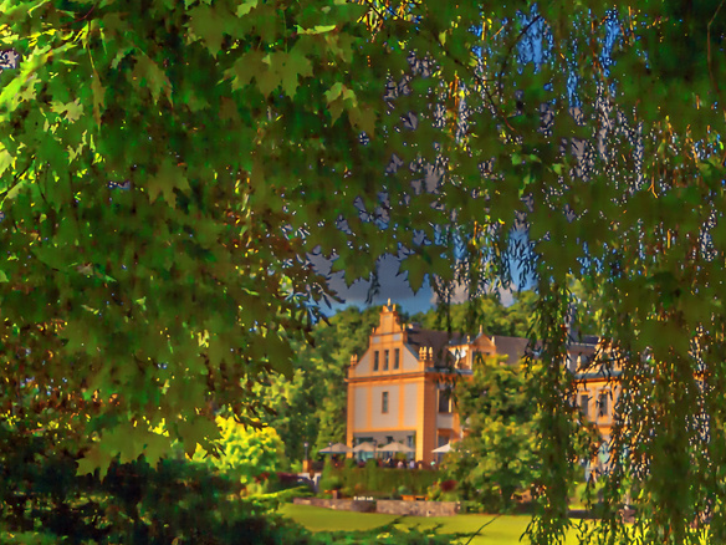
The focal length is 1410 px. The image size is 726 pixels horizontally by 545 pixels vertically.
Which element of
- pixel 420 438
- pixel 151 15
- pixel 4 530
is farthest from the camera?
pixel 420 438

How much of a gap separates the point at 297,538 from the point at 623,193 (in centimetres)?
471

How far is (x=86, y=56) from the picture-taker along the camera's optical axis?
444 cm

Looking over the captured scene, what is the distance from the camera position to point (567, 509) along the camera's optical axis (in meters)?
8.58

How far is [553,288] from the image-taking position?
6.92 m

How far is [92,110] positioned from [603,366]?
5250 millimetres

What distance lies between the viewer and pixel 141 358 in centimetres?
493

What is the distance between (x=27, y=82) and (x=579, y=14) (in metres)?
4.00

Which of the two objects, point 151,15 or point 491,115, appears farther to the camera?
point 491,115

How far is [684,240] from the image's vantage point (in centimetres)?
567

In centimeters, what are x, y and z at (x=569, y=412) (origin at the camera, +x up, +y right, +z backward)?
(-87, 128, -859)

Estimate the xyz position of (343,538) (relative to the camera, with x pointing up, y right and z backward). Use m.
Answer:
(-2.33, -0.16, -12.32)

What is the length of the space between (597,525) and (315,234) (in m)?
5.14

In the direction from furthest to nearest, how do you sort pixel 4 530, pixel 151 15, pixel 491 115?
1. pixel 4 530
2. pixel 491 115
3. pixel 151 15

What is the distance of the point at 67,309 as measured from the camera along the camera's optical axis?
493 cm

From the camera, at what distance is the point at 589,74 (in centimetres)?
857

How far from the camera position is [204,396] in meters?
5.13

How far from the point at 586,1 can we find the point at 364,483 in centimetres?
4752

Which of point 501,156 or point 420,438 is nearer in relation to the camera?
point 501,156

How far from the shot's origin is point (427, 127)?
5.72 metres

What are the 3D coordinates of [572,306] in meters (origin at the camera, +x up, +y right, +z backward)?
(-0.21, 1.26, -8.37)

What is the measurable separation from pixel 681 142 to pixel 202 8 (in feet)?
18.8
